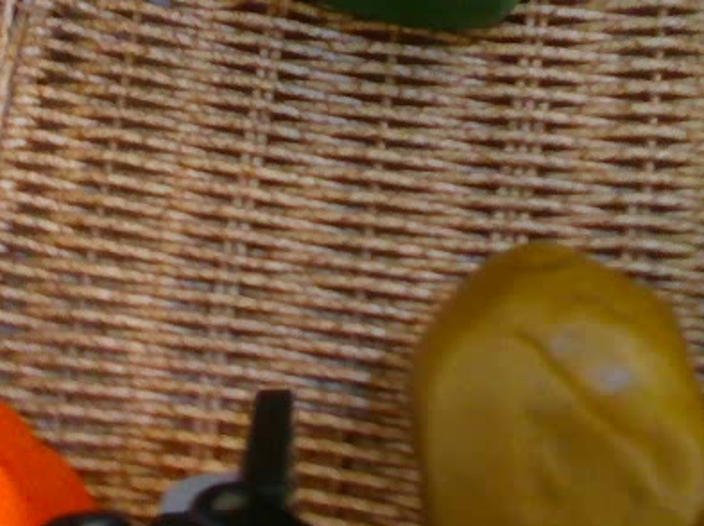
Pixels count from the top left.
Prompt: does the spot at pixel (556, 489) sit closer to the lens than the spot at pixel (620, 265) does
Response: Yep.

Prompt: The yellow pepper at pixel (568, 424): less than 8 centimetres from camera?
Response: Nope.

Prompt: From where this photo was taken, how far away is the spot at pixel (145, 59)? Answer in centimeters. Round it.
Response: The spot at pixel (145, 59) sits about 26 centimetres away.

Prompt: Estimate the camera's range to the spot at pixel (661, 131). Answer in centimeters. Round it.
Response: 24 centimetres or so.

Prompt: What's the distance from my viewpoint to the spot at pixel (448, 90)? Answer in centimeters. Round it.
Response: I'd say 25 centimetres.

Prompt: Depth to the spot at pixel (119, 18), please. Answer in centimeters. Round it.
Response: Maybe 26 centimetres.

